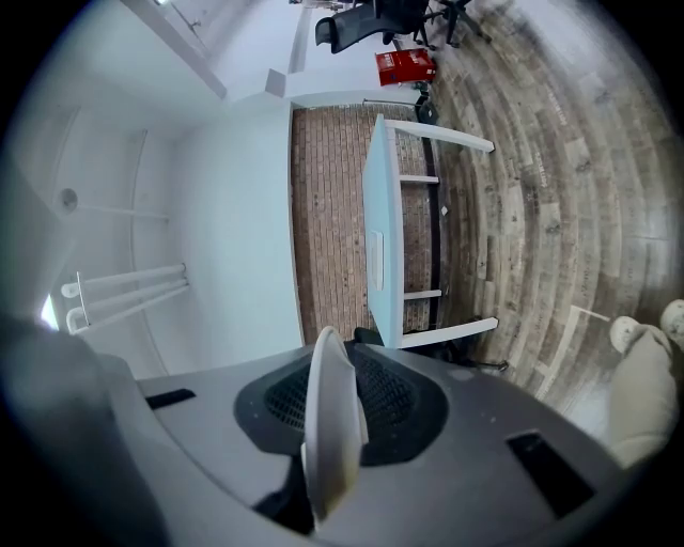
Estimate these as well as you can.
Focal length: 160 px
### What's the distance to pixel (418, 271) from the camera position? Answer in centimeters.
159.1

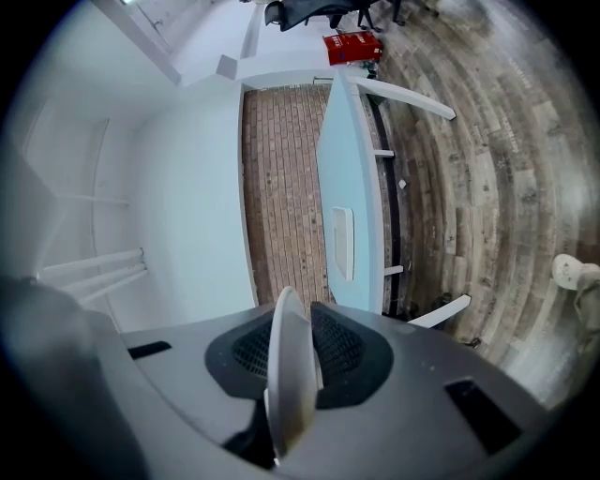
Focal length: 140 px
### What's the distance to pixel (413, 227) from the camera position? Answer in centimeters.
107.9

